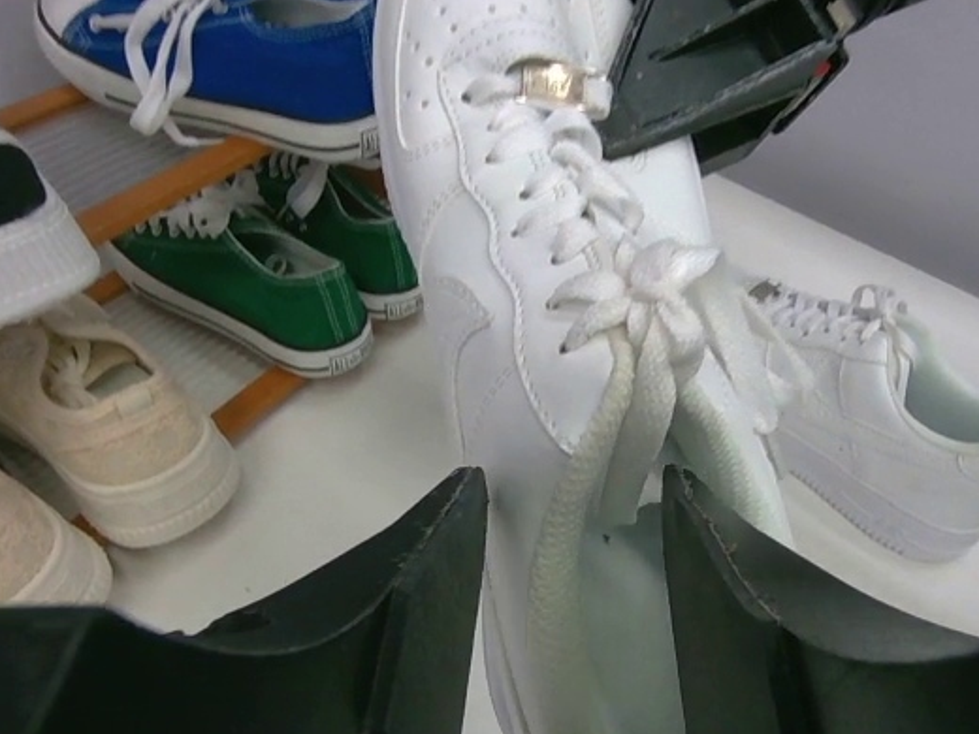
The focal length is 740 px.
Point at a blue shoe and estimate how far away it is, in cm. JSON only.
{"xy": [215, 51], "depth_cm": 39.8}
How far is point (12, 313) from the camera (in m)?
0.30
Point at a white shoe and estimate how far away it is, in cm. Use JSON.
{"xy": [23, 256], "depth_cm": 29.4}
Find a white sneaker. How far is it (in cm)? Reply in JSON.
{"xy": [919, 456], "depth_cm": 41.1}
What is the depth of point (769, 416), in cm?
16.8
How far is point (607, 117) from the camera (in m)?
0.21
